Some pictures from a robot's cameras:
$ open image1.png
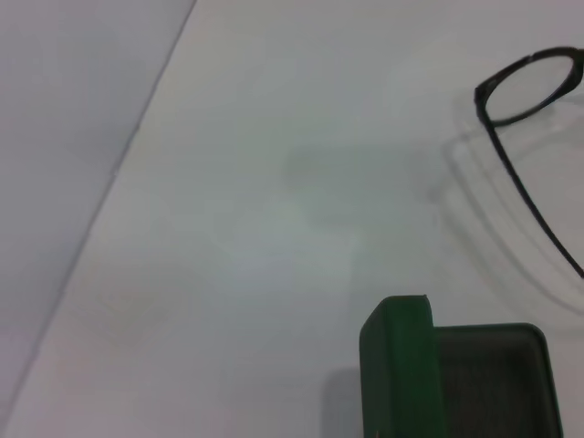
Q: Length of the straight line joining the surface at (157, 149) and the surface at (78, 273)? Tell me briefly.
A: Around 105 millimeters, point to point.
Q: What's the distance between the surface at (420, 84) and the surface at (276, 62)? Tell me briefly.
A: My estimate is 110 millimeters.
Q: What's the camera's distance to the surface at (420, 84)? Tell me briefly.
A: It's about 380 millimeters away.
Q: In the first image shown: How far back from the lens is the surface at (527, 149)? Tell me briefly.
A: 340 millimeters.
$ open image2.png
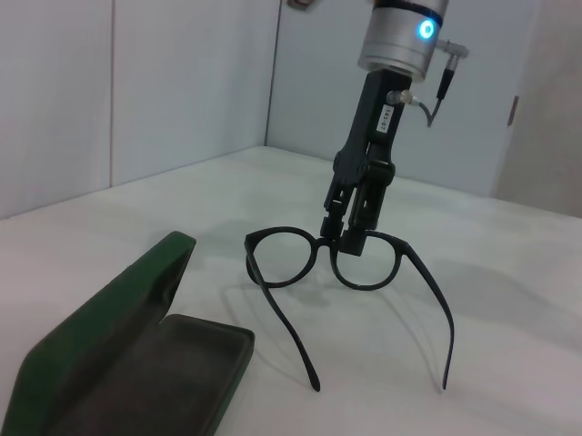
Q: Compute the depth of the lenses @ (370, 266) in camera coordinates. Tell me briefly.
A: 544 millimeters from the camera.
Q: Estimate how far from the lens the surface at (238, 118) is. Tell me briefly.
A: The surface at (238, 118) sits about 889 millimeters away.
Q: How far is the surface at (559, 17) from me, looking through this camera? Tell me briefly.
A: The camera is 772 millimeters from the surface at (559, 17).
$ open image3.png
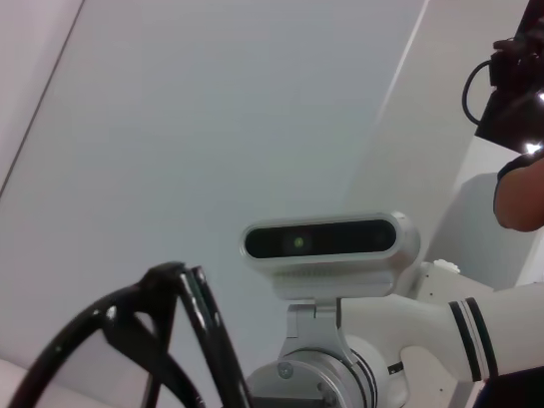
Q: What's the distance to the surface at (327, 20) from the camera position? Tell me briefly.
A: The depth is 751 millimeters.
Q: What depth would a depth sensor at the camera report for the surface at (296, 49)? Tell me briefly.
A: It's about 749 millimeters away.
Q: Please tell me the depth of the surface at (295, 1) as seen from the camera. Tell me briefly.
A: I'd say 754 millimeters.
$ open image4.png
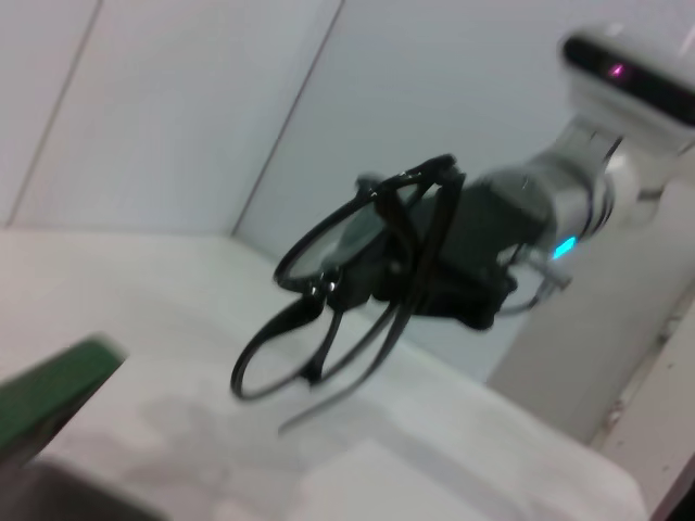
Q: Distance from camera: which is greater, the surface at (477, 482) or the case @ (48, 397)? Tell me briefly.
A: I'd go with the surface at (477, 482).
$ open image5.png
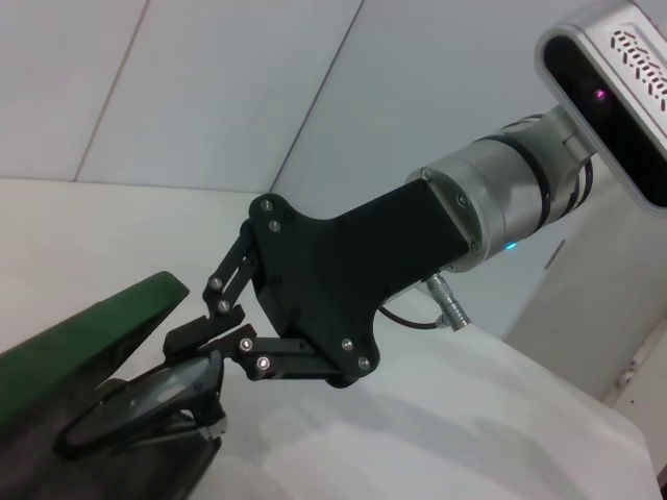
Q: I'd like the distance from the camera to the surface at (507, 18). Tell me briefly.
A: It's about 810 millimeters away.
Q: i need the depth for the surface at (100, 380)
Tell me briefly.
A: I'd say 289 millimeters.
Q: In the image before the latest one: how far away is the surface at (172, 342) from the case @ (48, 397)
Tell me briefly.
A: Roughly 284 millimeters.
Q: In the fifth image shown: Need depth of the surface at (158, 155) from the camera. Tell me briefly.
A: Its depth is about 667 millimeters.
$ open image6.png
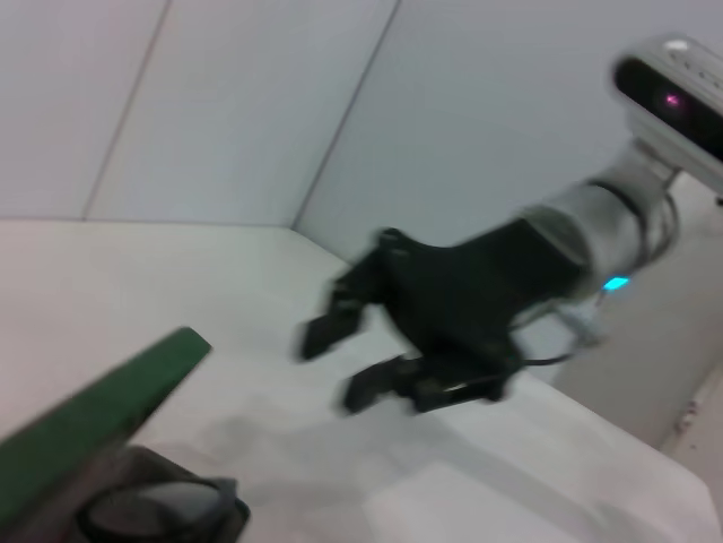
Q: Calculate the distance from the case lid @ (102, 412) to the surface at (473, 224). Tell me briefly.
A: Close to 690 millimeters.
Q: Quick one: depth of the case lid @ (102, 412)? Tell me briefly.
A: Close to 212 millimeters.
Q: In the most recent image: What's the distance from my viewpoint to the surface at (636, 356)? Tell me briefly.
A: The surface at (636, 356) sits about 1726 millimeters away.
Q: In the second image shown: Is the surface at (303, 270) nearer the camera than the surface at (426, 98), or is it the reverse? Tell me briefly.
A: The surface at (303, 270), I think.
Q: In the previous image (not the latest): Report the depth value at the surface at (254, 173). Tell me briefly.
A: Roughly 881 millimeters.
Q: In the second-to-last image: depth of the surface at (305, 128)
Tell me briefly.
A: I'd say 924 millimeters.
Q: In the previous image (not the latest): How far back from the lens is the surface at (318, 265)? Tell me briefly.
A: About 265 millimeters.
